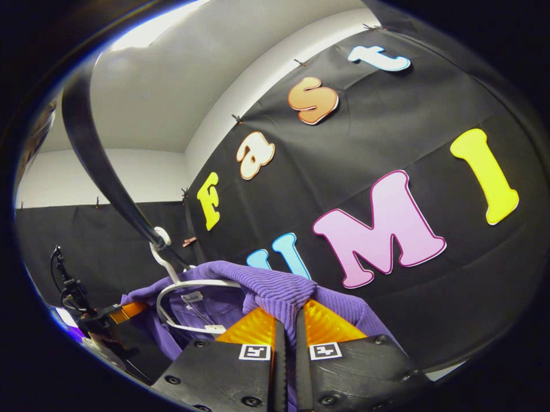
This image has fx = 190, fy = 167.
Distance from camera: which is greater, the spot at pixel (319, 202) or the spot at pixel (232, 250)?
The spot at pixel (232, 250)
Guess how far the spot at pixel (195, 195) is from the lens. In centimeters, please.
117.5 cm
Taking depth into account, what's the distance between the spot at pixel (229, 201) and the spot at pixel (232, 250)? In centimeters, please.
27.3 cm
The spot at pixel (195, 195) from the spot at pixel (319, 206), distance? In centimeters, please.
93.6 cm
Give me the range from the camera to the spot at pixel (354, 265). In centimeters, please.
44.9 cm
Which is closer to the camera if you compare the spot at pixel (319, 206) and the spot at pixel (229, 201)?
The spot at pixel (319, 206)
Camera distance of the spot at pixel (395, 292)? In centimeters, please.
35.6 cm
